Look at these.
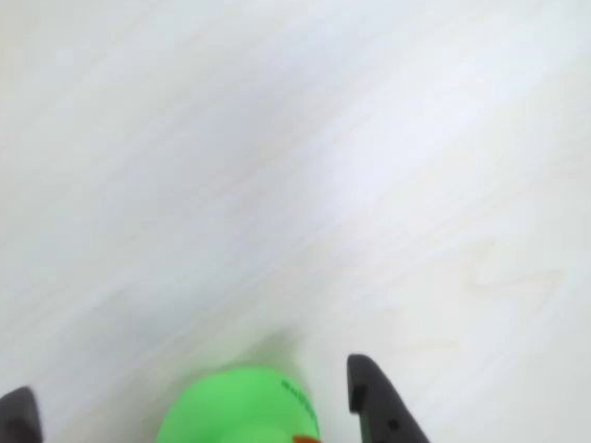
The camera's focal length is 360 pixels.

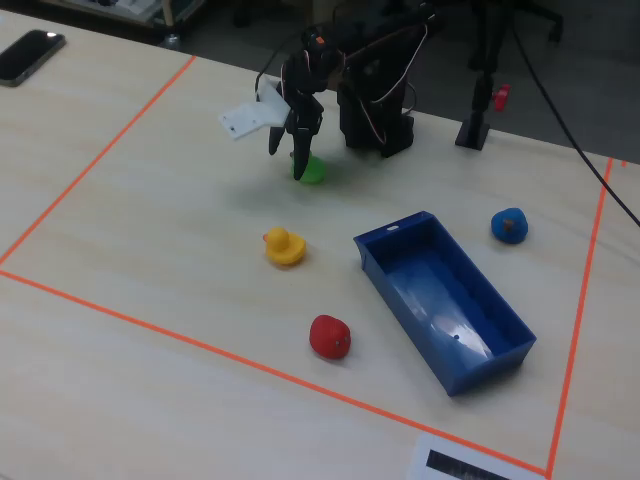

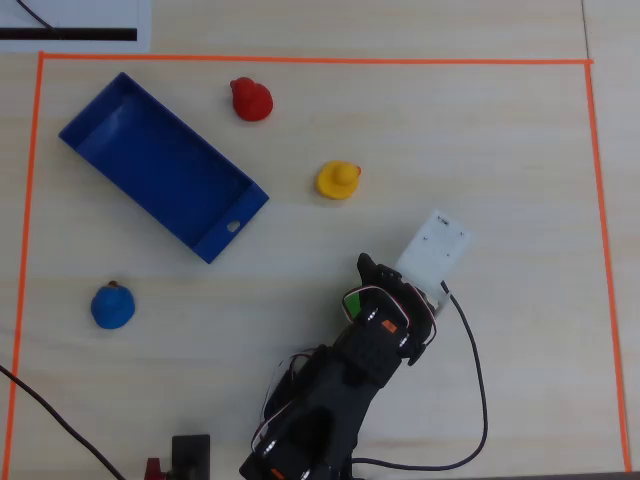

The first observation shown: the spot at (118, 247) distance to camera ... 153 mm
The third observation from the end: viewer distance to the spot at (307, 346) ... 152 mm
